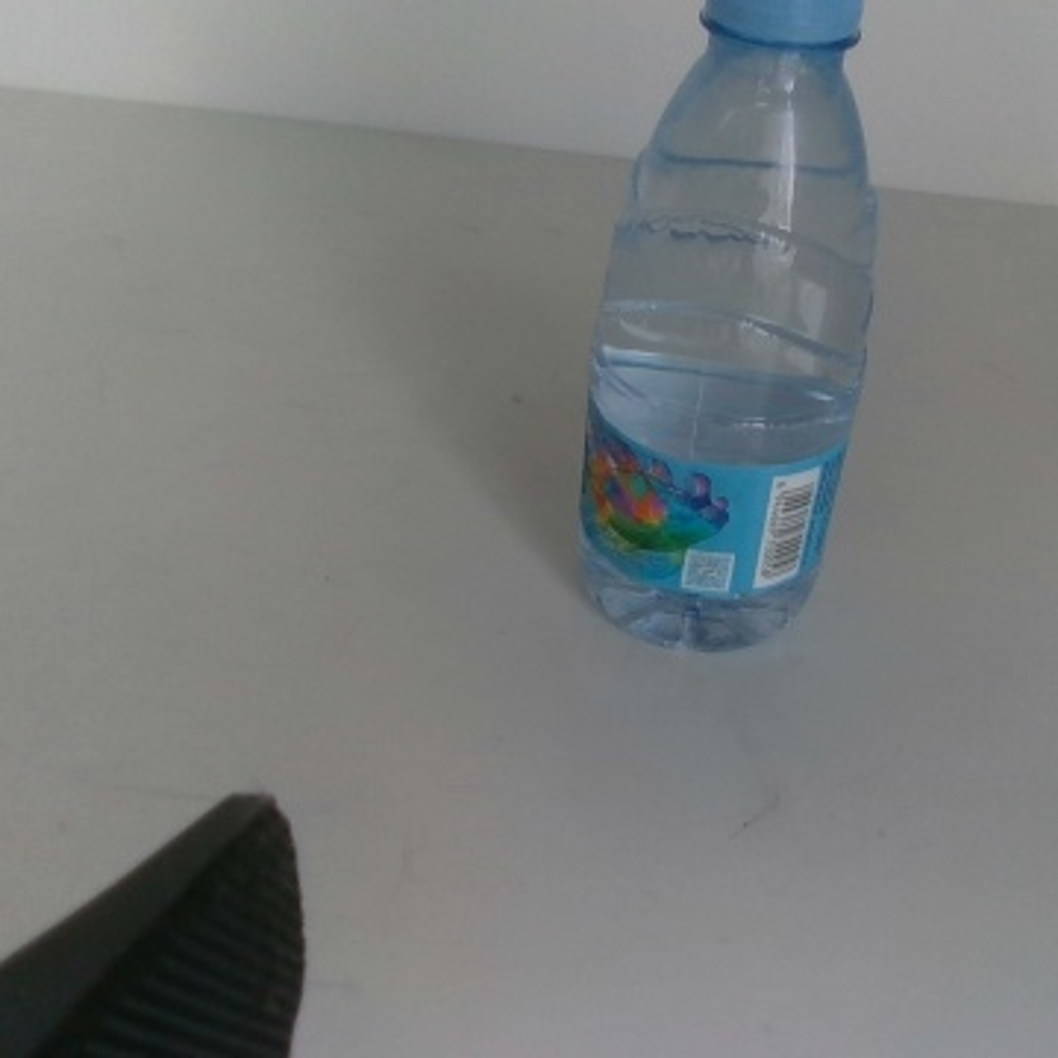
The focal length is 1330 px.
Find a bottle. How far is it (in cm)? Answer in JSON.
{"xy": [736, 289], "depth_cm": 28.5}
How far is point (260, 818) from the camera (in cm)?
10.9
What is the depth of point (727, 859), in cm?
29.0
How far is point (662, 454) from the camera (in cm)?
30.8
